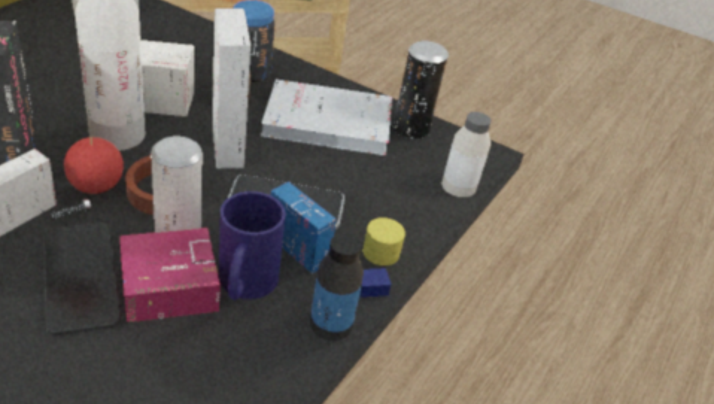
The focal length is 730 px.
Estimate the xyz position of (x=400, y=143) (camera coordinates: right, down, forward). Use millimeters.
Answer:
(60, -83, 1054)

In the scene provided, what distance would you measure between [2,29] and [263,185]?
0.362 m

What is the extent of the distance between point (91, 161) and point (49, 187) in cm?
5.8

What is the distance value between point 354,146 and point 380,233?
0.211m

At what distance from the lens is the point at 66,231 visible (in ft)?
2.670

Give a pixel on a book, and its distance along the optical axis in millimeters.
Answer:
(328, 117), 1042 millimeters

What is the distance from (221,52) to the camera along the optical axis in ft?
2.767

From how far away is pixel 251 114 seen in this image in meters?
1.061

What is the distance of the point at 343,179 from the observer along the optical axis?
38.32 inches

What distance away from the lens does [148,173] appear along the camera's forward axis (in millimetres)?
920

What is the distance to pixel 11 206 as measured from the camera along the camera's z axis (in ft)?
2.612

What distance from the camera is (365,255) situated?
86.5cm

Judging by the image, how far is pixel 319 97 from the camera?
3.536 feet

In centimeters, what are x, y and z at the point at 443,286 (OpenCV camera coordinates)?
(23.6, 23.5, 208.1)

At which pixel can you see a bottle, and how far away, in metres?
[337, 288], 0.715 metres

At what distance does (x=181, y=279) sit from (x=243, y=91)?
263 millimetres

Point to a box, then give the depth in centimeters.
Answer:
[230, 87], 87.6 centimeters
